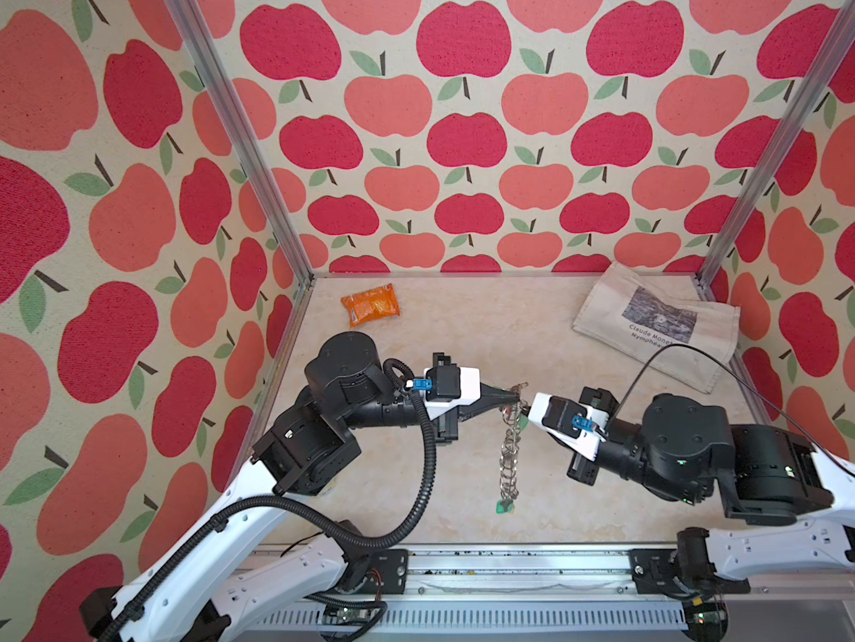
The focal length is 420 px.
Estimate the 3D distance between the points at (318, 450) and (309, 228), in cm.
89.0
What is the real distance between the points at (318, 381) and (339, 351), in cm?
3.7
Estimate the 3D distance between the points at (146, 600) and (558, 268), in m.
1.110
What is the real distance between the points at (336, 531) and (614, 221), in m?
1.023
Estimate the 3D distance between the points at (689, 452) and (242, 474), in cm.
42.5
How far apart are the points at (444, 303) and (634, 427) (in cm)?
80.6
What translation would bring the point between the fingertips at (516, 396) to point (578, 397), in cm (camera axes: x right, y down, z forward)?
6.7, -0.6, -3.5
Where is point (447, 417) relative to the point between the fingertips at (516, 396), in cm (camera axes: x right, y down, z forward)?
-7.9, 1.5, -4.6
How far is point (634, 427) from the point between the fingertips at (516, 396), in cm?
13.6
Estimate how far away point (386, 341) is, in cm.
110.0
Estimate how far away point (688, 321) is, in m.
1.024
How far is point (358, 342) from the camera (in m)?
0.428
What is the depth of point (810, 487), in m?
0.372
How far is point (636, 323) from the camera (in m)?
1.032
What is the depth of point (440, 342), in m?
1.103
